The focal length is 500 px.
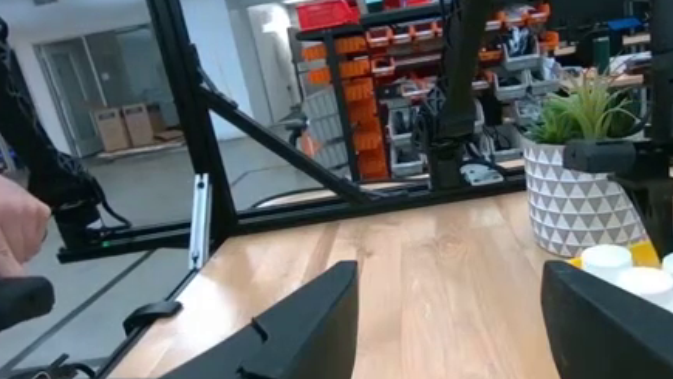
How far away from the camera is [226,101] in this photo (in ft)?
2.497

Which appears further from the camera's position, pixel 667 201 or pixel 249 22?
pixel 249 22

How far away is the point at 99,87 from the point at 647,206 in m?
5.588

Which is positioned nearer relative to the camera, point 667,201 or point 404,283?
point 667,201

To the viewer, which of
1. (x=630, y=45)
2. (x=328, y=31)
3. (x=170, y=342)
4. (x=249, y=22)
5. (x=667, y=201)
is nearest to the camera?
(x=667, y=201)

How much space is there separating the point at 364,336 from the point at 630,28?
11.818 feet

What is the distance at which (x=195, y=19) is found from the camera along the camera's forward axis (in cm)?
512.5

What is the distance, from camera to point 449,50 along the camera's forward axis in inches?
25.10

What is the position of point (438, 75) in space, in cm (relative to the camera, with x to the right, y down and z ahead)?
(14.4, -16.0, 68.7)

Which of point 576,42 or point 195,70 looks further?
point 576,42

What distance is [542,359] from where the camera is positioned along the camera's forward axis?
0.364m

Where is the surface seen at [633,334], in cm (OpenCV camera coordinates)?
(4.2, 2.1, 6.5)

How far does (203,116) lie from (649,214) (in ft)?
2.008

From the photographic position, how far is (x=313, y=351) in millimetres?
71

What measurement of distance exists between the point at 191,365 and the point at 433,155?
28.27 inches

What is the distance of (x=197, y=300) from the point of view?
0.617 metres

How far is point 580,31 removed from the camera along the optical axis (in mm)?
3273

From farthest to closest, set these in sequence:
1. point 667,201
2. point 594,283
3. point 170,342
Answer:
point 170,342, point 667,201, point 594,283

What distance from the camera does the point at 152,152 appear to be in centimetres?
522.2

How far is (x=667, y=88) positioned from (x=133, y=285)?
303.3 centimetres

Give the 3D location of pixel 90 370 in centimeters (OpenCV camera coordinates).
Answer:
(-23.0, 17.1, 50.1)

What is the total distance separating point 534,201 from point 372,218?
29.6cm

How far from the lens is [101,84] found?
5.217m
